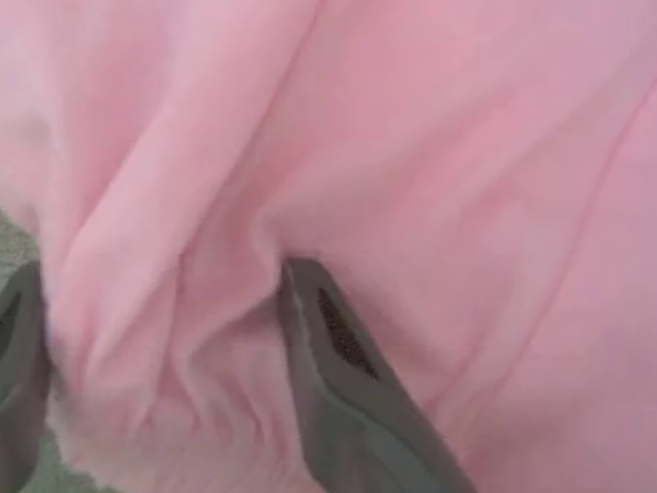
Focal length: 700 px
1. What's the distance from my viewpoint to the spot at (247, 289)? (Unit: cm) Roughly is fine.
11
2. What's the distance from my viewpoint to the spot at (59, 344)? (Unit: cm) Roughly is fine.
9
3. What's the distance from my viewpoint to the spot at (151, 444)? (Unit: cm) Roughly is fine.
11
